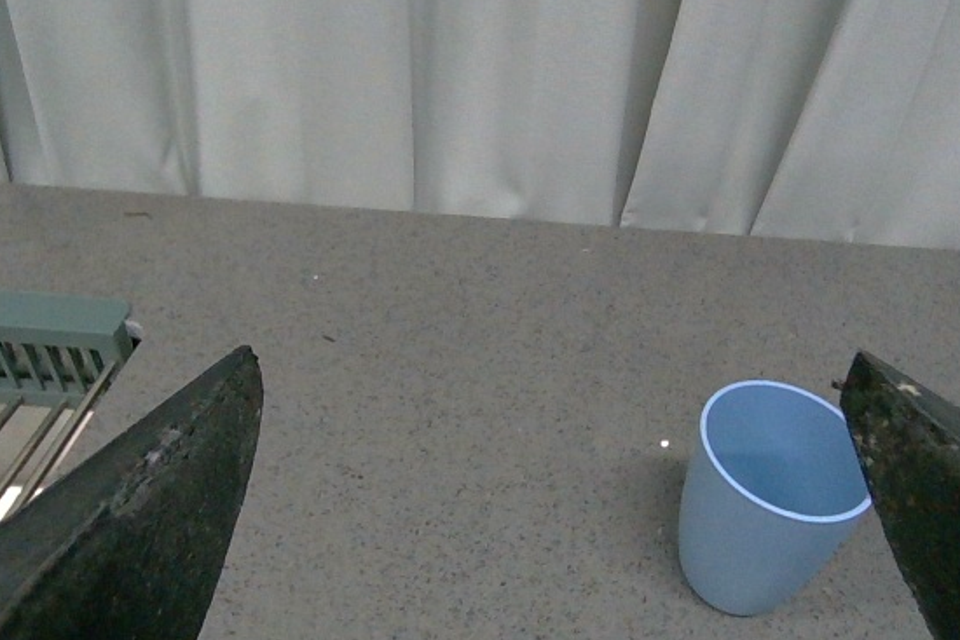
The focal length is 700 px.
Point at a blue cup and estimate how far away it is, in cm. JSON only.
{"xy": [753, 536], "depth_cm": 30.4}
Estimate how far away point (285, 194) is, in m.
0.66
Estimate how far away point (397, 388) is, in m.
0.47
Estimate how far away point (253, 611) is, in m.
0.34
